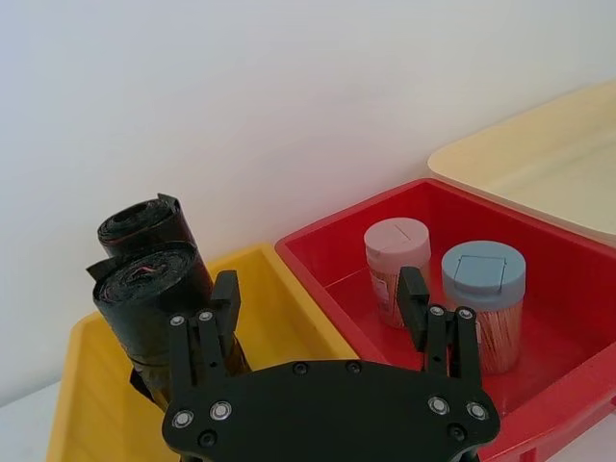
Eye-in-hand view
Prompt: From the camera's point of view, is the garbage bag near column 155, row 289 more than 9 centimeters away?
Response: Yes

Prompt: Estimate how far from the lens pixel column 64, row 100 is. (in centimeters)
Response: About 28.8 centimeters

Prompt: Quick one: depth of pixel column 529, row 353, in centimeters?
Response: About 27.6 centimeters

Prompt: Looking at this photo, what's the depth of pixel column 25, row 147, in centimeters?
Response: About 29.4 centimeters

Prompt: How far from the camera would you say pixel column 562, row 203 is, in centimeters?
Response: About 42.3 centimeters

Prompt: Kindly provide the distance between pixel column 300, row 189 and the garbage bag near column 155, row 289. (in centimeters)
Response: About 25.2 centimeters

